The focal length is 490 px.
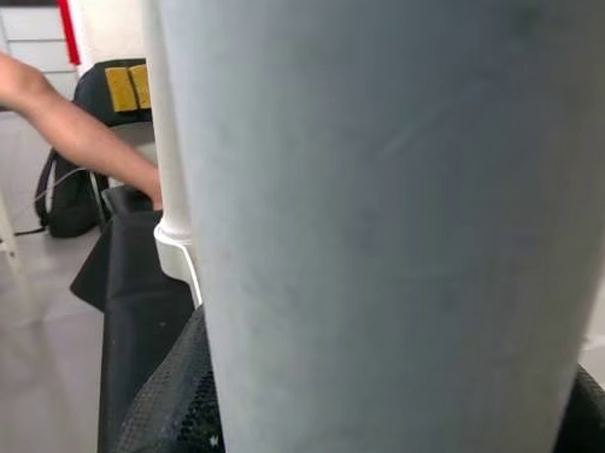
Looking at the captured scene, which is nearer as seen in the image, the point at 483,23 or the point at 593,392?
the point at 483,23

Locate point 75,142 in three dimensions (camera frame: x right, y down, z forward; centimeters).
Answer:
(-43.3, -15.9, 93.3)

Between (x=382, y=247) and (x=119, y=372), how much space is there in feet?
1.07

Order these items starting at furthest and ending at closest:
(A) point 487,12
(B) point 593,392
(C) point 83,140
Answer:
(C) point 83,140 → (B) point 593,392 → (A) point 487,12

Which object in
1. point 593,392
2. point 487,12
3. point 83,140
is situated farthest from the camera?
point 83,140

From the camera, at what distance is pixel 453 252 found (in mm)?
48

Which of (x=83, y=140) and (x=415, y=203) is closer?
(x=415, y=203)

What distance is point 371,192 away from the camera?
0.05 m

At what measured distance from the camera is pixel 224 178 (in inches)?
2.01

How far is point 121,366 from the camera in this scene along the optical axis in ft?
1.10

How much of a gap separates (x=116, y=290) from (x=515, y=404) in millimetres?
394

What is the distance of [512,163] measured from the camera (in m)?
0.04

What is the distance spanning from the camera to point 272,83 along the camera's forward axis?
1.75 inches

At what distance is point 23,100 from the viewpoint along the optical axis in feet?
3.16

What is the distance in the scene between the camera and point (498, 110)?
0.04 metres

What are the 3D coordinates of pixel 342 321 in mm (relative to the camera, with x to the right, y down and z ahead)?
(4, 10, 51)

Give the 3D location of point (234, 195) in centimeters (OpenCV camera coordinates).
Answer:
(-0.7, -0.3, 5.1)

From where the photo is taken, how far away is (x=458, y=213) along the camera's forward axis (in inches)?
1.82

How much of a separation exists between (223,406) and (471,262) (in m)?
0.04

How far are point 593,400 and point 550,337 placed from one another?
2.2 cm

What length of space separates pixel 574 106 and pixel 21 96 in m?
1.11
